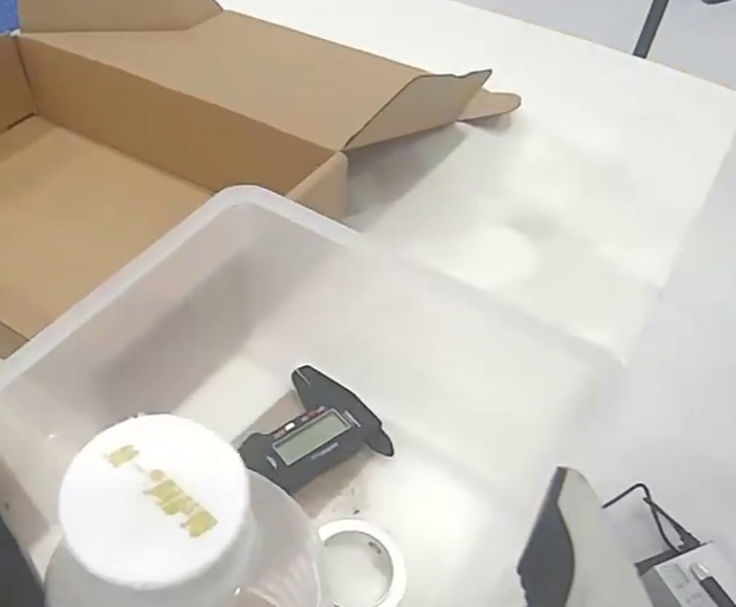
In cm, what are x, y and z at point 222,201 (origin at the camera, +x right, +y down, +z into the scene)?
(-6.8, -4.8, 27.5)

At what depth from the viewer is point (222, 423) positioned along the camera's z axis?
298 millimetres

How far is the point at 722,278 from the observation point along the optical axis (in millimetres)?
1619

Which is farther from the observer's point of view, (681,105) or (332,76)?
(681,105)

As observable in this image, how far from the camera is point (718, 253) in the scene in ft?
5.540

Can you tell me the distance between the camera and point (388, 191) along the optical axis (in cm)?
46.6

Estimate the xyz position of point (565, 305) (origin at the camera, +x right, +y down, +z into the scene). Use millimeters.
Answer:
(126, 3, 398)

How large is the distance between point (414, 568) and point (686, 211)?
0.368m

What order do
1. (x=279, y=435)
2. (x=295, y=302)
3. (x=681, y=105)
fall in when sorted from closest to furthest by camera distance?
1. (x=279, y=435)
2. (x=295, y=302)
3. (x=681, y=105)

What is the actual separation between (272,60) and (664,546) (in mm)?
1027

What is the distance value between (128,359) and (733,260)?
1782 mm

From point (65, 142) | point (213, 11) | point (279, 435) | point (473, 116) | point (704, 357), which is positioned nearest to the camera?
point (279, 435)

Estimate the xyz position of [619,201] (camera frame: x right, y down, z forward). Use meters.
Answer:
(0.188, -0.074, 0.487)

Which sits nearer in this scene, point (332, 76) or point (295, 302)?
point (295, 302)

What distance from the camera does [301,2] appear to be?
71.5cm

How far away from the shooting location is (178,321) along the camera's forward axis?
0.274 m

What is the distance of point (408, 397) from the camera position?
12.02 inches

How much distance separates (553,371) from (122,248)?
11.57 inches

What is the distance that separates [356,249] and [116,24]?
0.431m

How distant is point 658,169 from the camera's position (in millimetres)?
526

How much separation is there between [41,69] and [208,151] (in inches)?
7.16

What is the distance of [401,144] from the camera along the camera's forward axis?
0.516m

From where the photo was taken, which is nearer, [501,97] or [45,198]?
[45,198]
